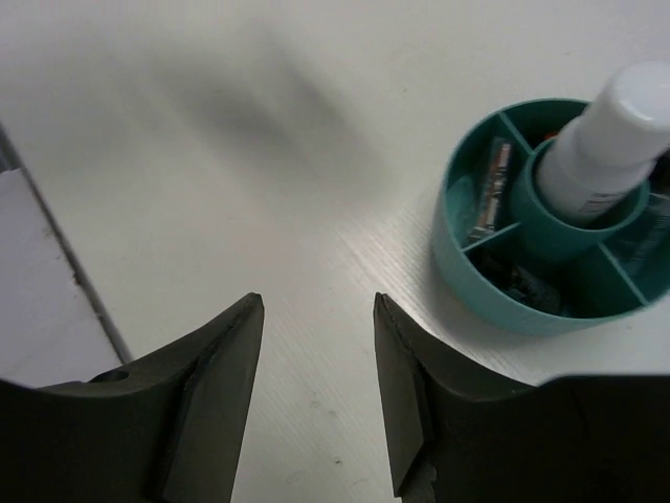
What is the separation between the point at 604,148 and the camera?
17.9cm

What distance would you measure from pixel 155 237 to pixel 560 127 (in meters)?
0.342

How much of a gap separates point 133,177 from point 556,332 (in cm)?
38.7

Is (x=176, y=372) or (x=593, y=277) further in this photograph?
(x=593, y=277)

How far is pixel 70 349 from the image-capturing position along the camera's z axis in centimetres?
34.4

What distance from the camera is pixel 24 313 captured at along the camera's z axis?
1.180ft

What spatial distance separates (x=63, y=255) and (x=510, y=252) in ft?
1.251

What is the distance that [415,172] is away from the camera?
367mm

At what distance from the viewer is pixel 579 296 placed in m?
0.266

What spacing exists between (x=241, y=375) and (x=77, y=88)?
1.530 ft

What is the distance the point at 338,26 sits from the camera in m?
0.429

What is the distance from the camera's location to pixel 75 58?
0.454 m

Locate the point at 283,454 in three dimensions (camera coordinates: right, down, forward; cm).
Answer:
(-3.9, 14.7, 30.5)

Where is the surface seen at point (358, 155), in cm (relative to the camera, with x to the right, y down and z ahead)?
(2.1, -9.4, 37.8)

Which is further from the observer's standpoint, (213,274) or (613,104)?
(213,274)

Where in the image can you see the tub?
(471, 272)

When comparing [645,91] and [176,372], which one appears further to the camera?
[645,91]

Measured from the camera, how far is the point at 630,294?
0.224 meters
